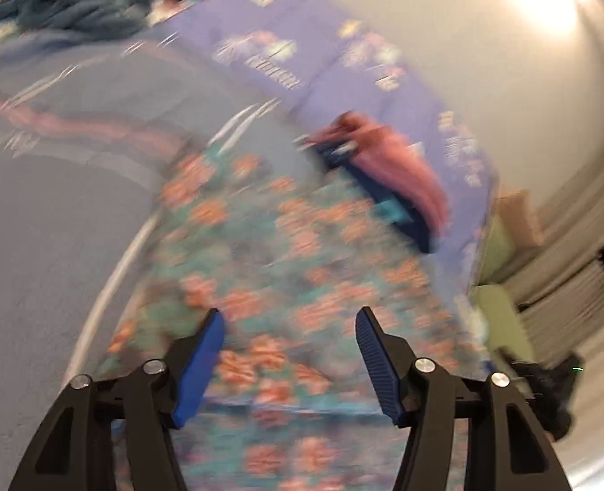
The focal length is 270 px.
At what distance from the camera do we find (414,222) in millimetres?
376

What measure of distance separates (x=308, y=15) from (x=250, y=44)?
1.162 ft

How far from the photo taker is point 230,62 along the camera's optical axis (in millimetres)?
570

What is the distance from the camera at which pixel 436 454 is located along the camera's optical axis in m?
0.042

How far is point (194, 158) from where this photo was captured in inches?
7.37

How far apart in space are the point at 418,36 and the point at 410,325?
128.9cm

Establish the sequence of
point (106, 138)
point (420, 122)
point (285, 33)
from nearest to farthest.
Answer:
point (106, 138) < point (285, 33) < point (420, 122)

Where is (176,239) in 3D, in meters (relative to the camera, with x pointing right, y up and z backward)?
(-0.064, 0.003, -0.130)

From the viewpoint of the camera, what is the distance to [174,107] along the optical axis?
0.242 metres

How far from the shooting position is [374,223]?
0.338 m

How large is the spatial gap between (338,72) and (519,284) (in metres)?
1.466

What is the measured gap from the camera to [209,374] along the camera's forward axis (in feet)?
0.276

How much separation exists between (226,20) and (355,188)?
0.779 m

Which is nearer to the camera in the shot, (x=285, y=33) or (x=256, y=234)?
(x=256, y=234)

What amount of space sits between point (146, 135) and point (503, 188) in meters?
1.705

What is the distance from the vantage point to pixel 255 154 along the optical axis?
0.245m

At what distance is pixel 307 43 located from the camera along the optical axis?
76.7 cm

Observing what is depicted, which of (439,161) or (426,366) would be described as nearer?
(426,366)

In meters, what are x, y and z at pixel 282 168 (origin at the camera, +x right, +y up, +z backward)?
(-0.019, 0.076, -0.263)

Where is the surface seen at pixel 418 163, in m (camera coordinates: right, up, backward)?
(0.167, 0.117, -0.354)

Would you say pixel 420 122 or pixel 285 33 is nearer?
pixel 285 33

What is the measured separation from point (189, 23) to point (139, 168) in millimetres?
750

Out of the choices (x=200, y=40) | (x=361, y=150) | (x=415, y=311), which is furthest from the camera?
(x=200, y=40)
